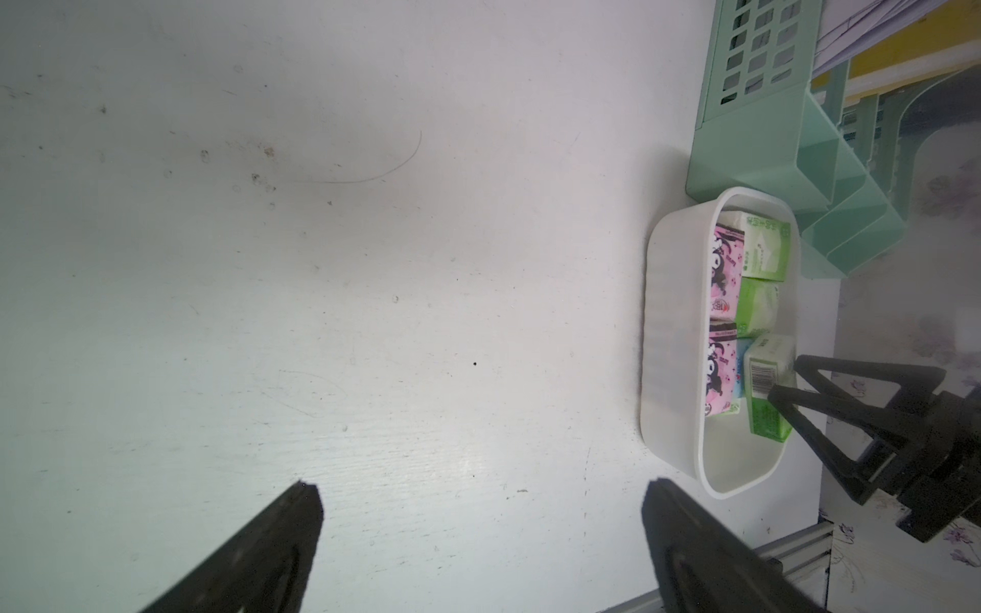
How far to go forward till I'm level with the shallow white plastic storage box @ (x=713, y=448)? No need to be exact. 19 cm from the fingertips.
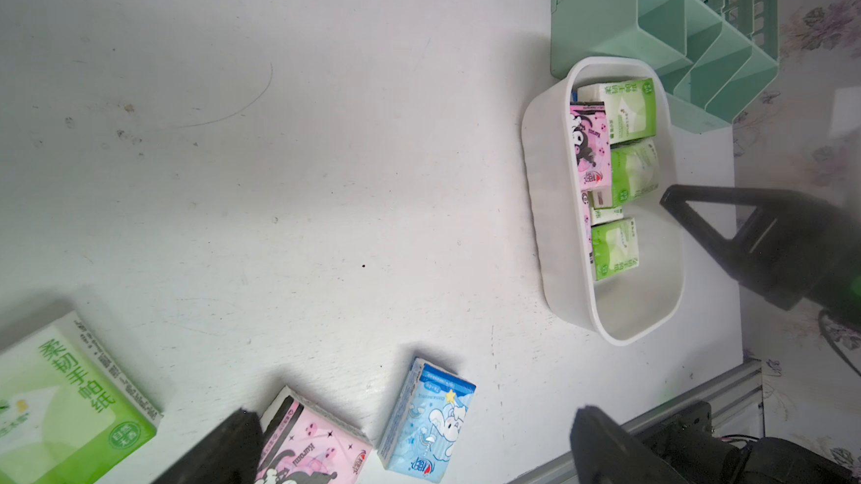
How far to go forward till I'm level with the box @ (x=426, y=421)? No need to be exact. 10 cm from the fingertips.
